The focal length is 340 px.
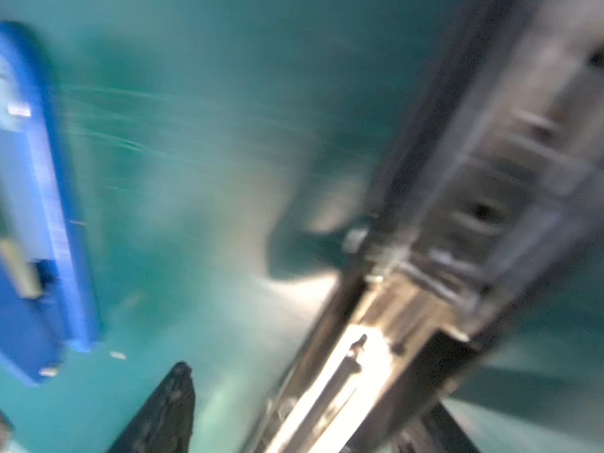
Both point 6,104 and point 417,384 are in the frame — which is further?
point 6,104

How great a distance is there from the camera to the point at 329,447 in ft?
0.305

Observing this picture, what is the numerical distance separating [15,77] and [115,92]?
0.040 meters

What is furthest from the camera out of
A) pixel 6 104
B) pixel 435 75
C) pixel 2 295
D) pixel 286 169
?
pixel 2 295

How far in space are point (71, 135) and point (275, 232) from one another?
0.298 ft

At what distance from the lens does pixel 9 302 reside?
0.456 feet

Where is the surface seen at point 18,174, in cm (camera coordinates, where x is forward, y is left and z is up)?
(13.1, 11.6, 2.0)

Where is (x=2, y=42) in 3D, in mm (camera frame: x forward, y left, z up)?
(104, 103, 59)

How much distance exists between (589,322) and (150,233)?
0.127 m

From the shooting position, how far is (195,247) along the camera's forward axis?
119mm

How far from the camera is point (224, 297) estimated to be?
124 millimetres

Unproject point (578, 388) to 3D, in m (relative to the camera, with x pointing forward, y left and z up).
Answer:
(0.080, -0.058, -0.031)

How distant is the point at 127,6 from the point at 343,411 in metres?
0.113

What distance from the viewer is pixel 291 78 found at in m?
0.075

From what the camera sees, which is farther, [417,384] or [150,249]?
[150,249]

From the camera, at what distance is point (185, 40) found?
0.270 ft

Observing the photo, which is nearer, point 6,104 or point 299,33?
point 299,33

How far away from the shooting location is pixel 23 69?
0.106 meters

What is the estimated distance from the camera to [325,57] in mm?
70

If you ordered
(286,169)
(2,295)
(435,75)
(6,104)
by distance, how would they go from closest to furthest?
(435,75), (286,169), (6,104), (2,295)

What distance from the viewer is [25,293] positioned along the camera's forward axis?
0.475 ft

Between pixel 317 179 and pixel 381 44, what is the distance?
0.033m

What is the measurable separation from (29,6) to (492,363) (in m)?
0.168
